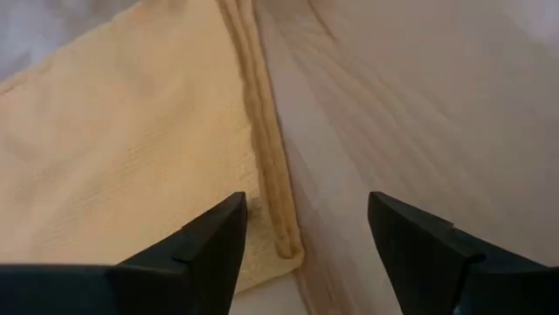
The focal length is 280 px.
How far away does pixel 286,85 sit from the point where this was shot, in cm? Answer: Estimated at 17.3 cm.
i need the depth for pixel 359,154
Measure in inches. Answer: Somewhere near 5.6 in.
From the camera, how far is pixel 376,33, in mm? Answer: The camera is 166 mm from pixel 376,33.
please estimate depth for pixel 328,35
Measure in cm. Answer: The camera is 17.7 cm from pixel 328,35.
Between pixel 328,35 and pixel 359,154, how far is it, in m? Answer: Best guess: 0.084 m.
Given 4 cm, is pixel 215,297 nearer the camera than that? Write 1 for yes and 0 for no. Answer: 0
